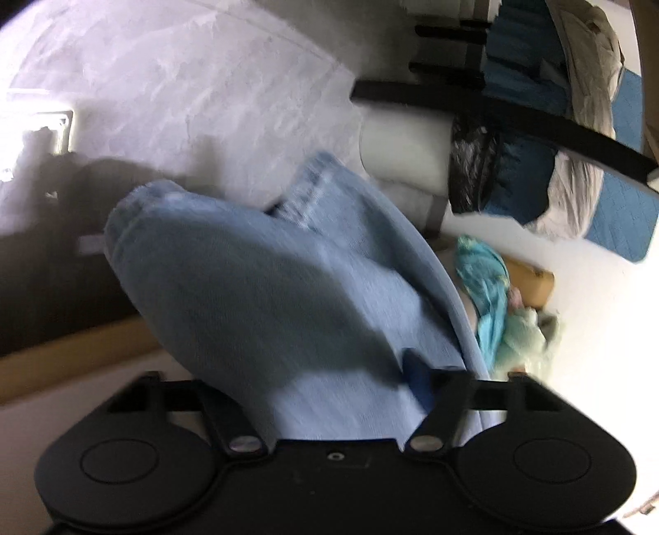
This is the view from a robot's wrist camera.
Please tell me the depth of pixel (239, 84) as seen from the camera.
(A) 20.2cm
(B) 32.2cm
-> B
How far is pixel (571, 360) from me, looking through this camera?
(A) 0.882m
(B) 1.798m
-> A
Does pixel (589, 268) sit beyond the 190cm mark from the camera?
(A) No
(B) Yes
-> A
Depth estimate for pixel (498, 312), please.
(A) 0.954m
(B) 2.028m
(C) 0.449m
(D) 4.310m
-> C
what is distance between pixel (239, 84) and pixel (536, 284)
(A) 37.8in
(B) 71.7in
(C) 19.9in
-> A
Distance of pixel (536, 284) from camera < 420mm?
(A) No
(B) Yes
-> A
